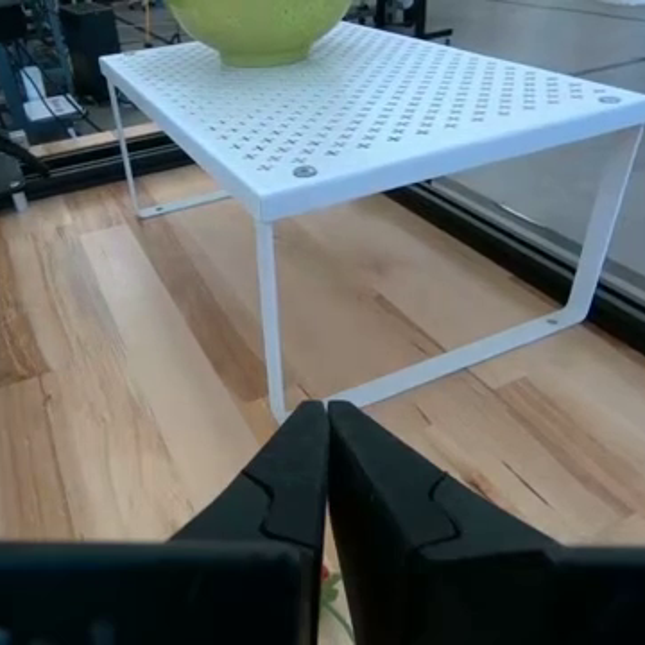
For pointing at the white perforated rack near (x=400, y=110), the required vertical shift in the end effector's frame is up.
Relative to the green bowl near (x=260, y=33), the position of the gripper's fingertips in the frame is lower.
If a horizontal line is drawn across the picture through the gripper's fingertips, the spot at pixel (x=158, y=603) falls below it.
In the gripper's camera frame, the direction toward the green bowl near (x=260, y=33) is up.
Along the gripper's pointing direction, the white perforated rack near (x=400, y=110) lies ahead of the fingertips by 223 millimeters.
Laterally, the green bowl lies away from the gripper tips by 19 millimeters left.
